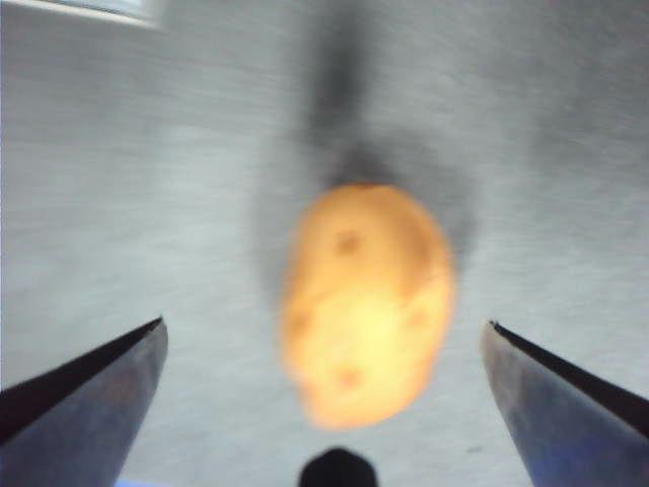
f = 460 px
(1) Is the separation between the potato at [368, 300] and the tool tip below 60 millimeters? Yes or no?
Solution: yes
